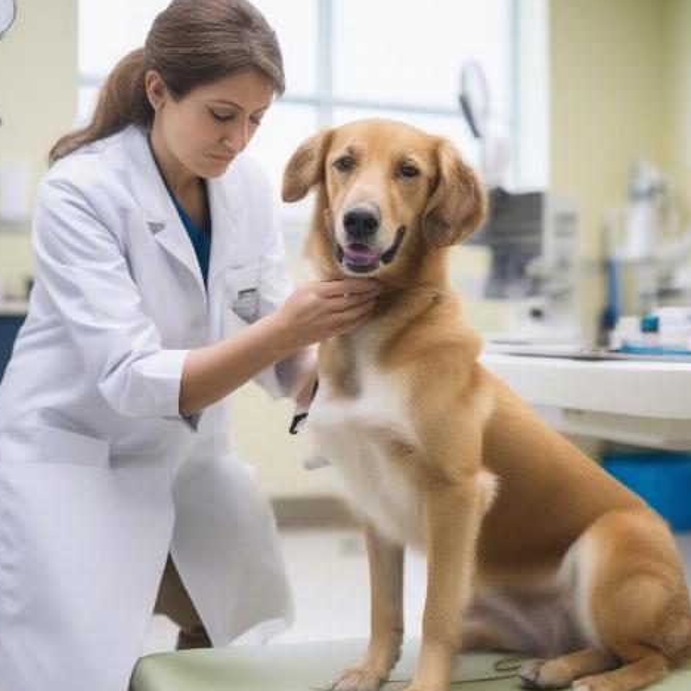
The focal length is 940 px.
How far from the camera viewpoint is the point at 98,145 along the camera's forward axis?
4.63 feet

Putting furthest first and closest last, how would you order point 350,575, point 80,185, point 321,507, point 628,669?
point 321,507, point 350,575, point 80,185, point 628,669

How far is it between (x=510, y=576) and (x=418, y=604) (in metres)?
0.95

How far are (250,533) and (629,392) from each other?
66 cm

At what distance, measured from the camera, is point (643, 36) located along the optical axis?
15.4 feet

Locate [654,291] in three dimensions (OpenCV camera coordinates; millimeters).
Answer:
(1379, -240, 4171)

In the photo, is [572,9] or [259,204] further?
[572,9]

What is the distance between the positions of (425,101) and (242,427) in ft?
5.75

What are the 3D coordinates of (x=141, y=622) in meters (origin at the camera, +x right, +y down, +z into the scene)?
(-0.27, 0.37, 1.27)

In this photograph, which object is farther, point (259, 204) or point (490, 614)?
point (259, 204)

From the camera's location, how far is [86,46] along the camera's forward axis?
268 centimetres

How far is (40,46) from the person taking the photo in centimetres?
257

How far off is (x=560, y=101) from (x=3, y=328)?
2.93 metres

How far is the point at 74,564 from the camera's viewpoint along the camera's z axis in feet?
4.08

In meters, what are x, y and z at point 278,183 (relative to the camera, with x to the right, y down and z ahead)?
(-0.09, -0.21, 1.25)

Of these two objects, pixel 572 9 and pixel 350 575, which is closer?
pixel 350 575

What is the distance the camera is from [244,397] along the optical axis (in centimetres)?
387

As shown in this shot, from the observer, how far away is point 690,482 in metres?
3.91

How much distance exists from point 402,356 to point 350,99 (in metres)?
3.31

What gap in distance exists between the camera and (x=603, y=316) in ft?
15.3

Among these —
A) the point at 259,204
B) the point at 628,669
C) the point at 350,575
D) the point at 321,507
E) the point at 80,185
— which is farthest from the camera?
the point at 321,507

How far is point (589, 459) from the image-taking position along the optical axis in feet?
4.10

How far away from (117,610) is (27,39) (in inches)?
67.6
